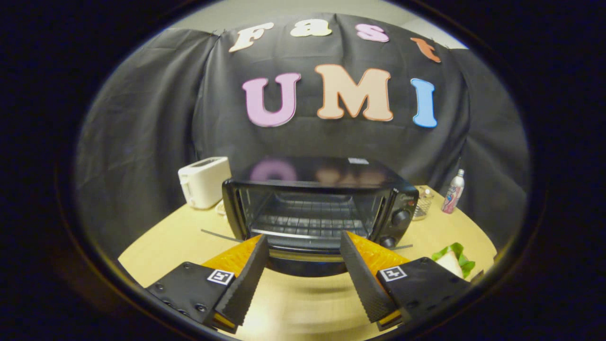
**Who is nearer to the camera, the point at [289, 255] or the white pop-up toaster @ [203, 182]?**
point at [289, 255]

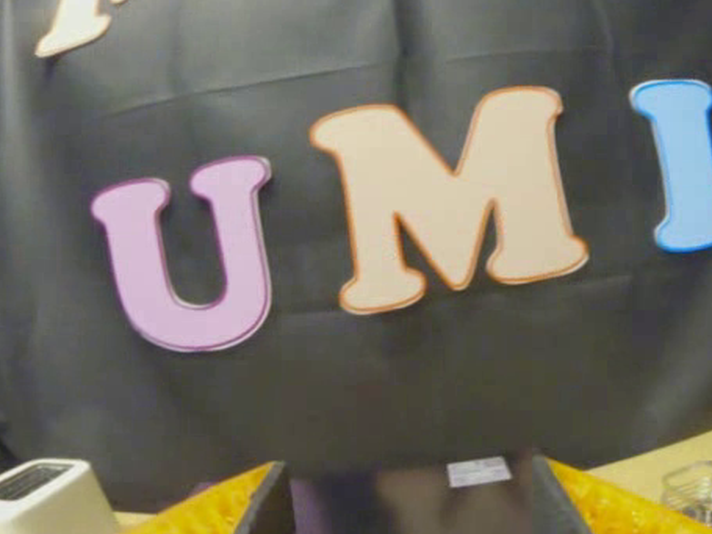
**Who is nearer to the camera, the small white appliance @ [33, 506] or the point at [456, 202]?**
small white appliance @ [33, 506]

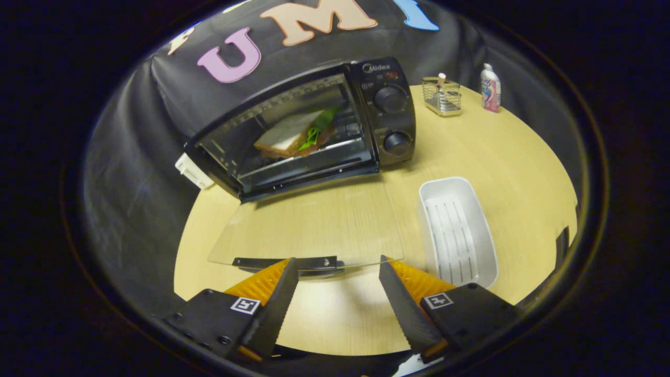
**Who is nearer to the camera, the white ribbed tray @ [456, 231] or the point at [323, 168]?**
white ribbed tray @ [456, 231]

